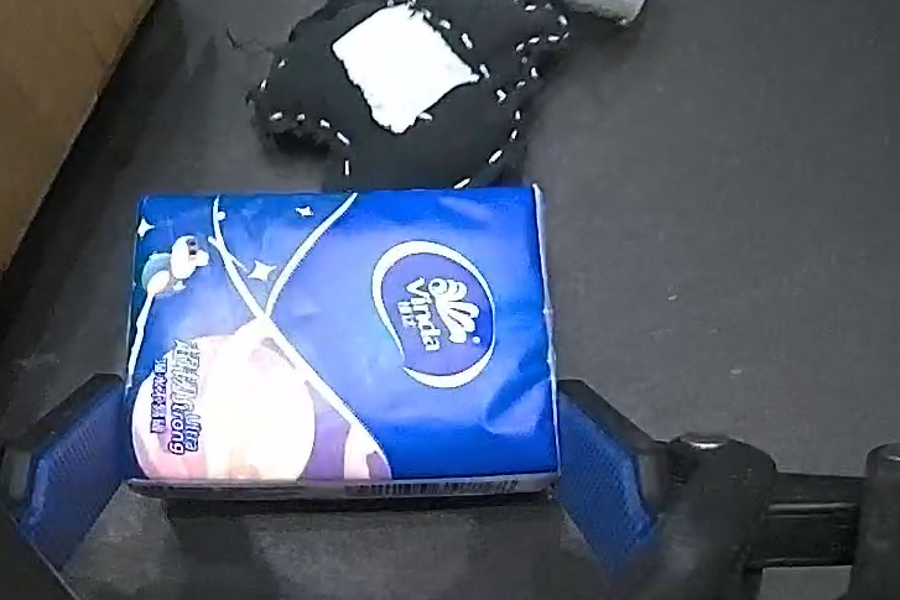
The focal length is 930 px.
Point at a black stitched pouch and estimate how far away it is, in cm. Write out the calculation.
Position in the image: (414, 85)
Endpoints: (257, 83), (541, 79)
Size in pixels = sqrt((541 - 257)**2 + (83 - 79)**2) = 284 px
Real size ~ 6.1 cm
Distance from the camera = focal length * real size / size in pixels = 930 * 6.1 / 284 = 20.0 cm
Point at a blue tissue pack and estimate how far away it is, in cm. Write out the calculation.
Position in the image: (350, 332)
Endpoints: (129, 349), (551, 338)
Size in pixels = sqrt((551 - 129)**2 + (349 - 338)**2) = 422 px
Real size ~ 6.2 cm
Distance from the camera = focal length * real size / size in pixels = 930 * 6.2 / 422 = 13.7 cm
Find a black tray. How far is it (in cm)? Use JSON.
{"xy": [873, 158], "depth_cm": 18.8}
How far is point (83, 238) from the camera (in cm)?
19.6
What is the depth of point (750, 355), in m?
0.171
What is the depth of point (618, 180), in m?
0.191
